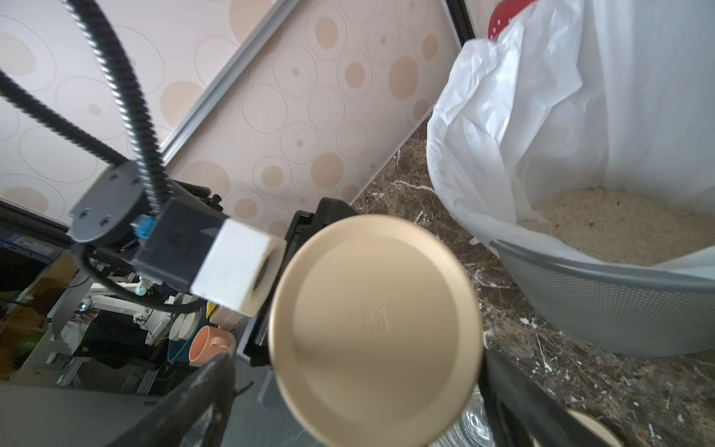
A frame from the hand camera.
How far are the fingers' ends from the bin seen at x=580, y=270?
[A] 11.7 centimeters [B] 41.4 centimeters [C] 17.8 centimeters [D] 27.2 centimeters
[A] 11.7 centimeters
